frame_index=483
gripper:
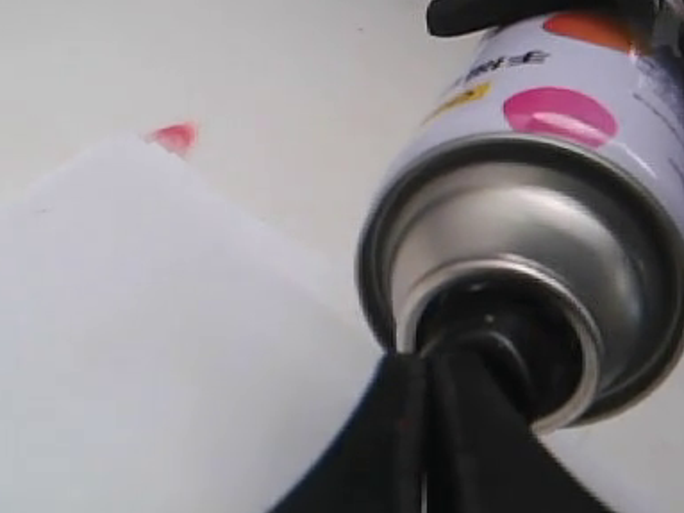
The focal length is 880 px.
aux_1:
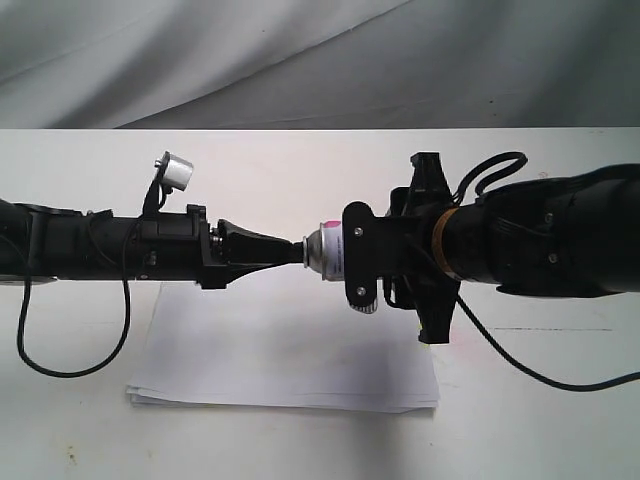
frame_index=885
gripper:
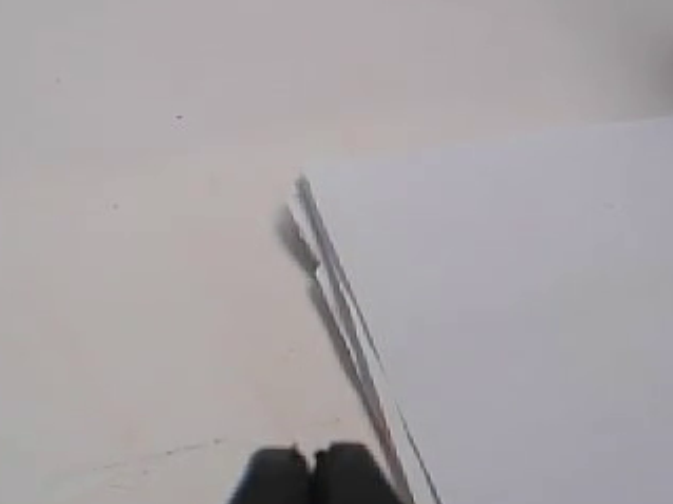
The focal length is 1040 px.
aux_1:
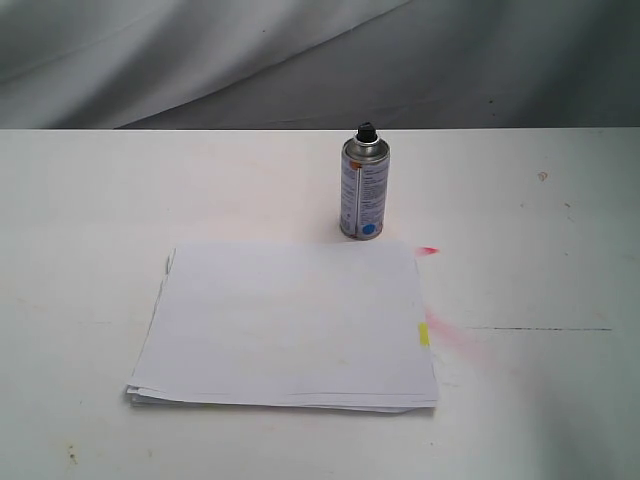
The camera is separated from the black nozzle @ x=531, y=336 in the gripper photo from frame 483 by 12 cm.
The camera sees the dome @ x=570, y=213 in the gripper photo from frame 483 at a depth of 13 cm.
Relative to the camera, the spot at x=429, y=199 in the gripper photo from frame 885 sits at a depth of 41 cm.
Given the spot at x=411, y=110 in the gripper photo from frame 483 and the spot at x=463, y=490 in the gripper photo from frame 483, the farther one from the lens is the spot at x=411, y=110 in the gripper photo from frame 483.
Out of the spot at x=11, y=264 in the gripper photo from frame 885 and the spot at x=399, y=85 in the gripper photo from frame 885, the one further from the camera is the spot at x=399, y=85 in the gripper photo from frame 885.
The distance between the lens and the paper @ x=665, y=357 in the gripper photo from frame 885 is 35 cm.
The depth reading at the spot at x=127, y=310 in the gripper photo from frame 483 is 26 cm.
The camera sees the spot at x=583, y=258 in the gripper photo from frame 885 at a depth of 39 cm.
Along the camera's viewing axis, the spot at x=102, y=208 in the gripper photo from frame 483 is 28 cm out.
